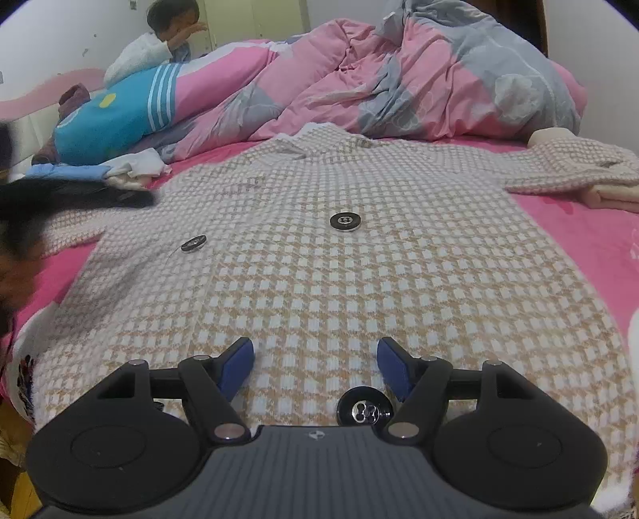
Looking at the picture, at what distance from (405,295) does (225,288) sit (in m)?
0.118

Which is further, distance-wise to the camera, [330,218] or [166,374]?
[330,218]

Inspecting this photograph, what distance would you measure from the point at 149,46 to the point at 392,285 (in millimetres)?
1157

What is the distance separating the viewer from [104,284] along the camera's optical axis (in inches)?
9.69

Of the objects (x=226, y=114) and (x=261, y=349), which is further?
(x=226, y=114)

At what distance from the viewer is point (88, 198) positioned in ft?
0.593

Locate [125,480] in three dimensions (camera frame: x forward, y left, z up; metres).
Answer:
(0.034, 0.033, -0.035)

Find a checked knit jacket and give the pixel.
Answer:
(340, 255)

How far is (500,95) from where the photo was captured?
1.436 ft

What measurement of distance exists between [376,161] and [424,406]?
41.0 centimetres

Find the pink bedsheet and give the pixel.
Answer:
(578, 227)

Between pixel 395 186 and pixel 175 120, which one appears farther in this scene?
pixel 175 120

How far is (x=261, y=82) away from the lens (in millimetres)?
642

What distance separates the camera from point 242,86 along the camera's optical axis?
2.230 feet

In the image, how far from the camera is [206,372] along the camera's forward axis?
89 mm

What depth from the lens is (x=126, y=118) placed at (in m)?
0.591

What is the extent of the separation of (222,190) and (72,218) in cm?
32.3

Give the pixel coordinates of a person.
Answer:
(167, 31)

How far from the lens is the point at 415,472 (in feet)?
0.136

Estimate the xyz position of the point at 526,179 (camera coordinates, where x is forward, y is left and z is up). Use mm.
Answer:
(317, -285, 129)
